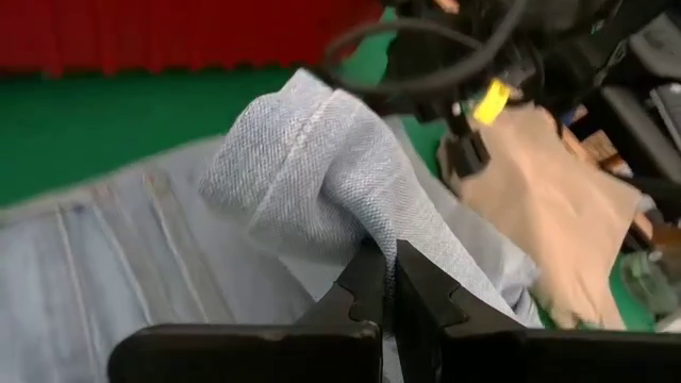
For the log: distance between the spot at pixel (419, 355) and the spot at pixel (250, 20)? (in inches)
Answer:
around 11 inches
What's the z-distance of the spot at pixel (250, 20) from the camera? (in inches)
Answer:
around 11 inches
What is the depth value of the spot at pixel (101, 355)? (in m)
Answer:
around 0.19 meters
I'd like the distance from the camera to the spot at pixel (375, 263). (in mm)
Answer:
around 86 millimeters
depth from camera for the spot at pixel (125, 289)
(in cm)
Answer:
around 21 centimeters
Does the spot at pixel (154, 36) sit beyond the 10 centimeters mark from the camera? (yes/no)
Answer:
yes
